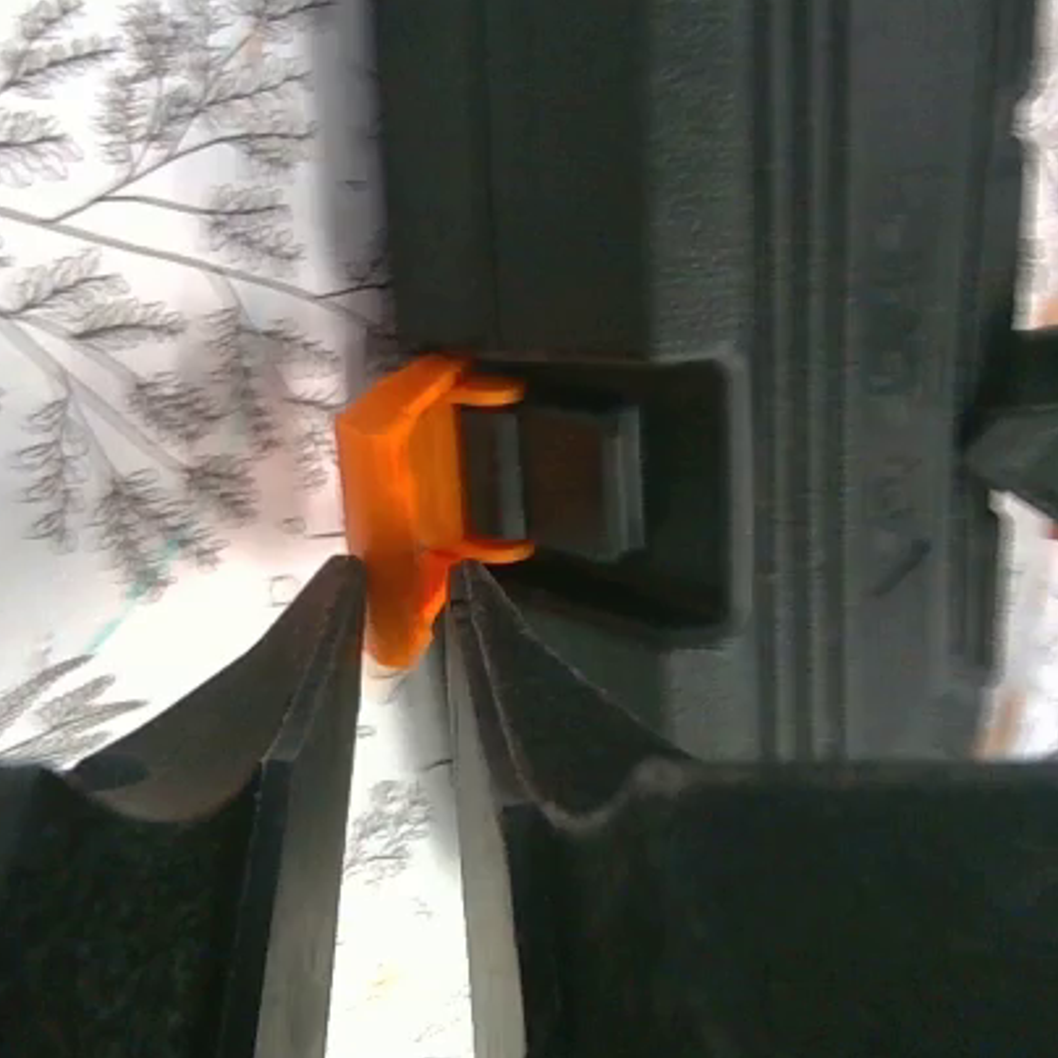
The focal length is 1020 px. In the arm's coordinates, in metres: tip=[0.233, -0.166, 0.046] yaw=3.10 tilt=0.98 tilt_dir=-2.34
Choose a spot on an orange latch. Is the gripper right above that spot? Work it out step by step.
Orange latch: pixel (399, 433)
Going straight down, the gripper lands at: (400, 575)
Error right in the image ~ -0.002 m
Error up in the image ~ 0.021 m
Image right, in the arm's axes = (cos(yaw), sin(yaw)) = (cos(3.10), sin(3.10)) = (-0.999, 0.042)
Image up, in the arm's axes = (-sin(yaw), cos(yaw)) = (-0.042, -0.999)
Move = error right * image right + error up * image up = -0.002 * (-0.999, 0.042) + 0.021 * (-0.042, -0.999) = (0.001, -0.021) m
New position = tip + move = (0.233, -0.166) + (0.001, -0.021) = (0.234, -0.187) m
Length of the move = sqrt(0.001**2 + (-0.021)**2) = 0.021 m
Lined up (within 0.02 m)? 0.021 >= 0.02, so no
